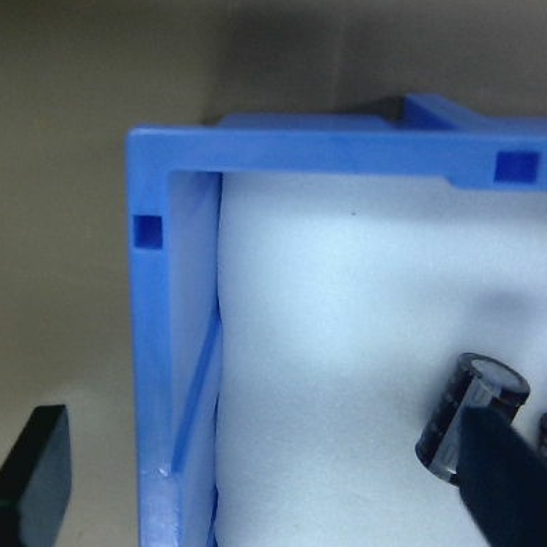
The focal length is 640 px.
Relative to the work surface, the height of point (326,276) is 2.7 cm.
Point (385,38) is 0.0 cm above the work surface.
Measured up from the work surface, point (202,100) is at 0.0 cm.
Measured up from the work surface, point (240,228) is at 2.6 cm.
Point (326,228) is 2.7 cm above the work surface.
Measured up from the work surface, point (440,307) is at 2.6 cm.
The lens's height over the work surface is 30.2 cm.
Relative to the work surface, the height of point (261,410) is 2.8 cm.
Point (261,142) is 13.8 cm above the work surface.
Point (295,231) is 2.7 cm above the work surface.
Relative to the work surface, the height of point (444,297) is 2.6 cm.
